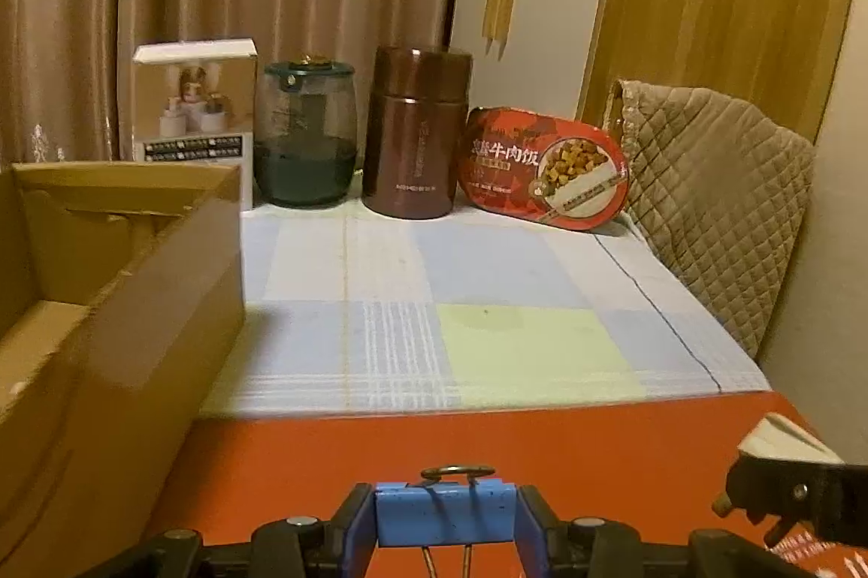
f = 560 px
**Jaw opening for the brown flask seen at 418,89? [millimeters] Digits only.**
102

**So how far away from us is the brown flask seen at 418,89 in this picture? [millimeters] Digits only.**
544

